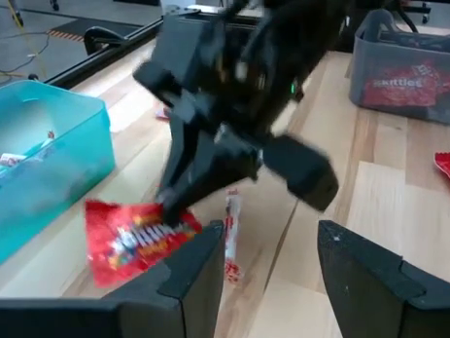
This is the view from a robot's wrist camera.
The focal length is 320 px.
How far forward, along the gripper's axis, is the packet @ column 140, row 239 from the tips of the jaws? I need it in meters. 0.092 m.
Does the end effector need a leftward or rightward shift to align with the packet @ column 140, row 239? Left.
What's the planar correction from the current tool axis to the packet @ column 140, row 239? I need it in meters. Left 0.082 m; down 0.058 m.
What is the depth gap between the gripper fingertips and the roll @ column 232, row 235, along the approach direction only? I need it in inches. 5.0 in.
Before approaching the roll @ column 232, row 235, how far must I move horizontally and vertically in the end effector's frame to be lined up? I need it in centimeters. Left 2.0 cm; down 7.4 cm.
